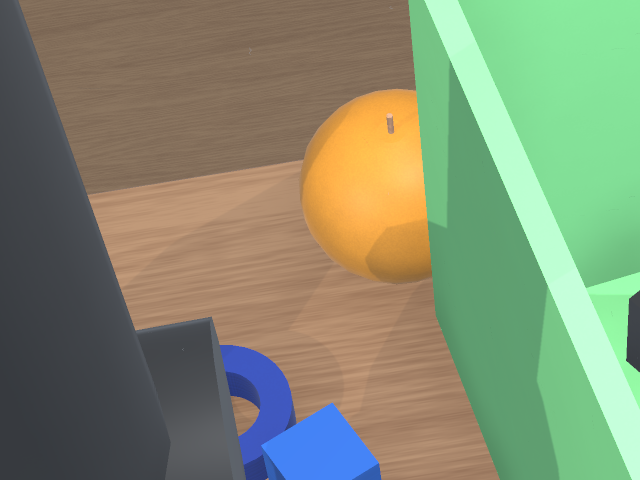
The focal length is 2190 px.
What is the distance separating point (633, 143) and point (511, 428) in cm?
12.2

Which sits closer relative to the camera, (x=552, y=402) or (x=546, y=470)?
(x=552, y=402)

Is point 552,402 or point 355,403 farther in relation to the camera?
point 355,403

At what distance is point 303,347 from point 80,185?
0.418 metres

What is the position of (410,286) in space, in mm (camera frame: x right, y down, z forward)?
(38, 19, 911)

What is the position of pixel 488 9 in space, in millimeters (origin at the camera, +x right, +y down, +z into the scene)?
(57, -78, 741)

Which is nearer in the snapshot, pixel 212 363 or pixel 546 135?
pixel 212 363

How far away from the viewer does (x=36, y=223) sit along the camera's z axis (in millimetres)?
447

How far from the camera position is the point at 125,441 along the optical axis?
56.2 centimetres

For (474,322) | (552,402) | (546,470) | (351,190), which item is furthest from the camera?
(351,190)

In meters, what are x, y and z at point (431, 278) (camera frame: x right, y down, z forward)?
(0.046, 0.016, 0.912)

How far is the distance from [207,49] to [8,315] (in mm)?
1632

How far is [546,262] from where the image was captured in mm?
647

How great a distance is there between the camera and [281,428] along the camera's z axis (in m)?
0.855

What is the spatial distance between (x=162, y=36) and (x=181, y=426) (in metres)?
1.498

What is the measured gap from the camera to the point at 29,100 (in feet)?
1.397

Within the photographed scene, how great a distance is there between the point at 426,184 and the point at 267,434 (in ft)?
0.390

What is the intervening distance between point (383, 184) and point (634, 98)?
10.9 cm

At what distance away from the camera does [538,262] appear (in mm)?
647

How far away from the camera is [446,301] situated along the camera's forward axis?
0.859 m

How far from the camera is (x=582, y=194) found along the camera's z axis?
844 mm

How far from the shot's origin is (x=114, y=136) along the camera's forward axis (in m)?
2.029

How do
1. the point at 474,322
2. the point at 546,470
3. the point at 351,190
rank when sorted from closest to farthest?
the point at 546,470, the point at 474,322, the point at 351,190
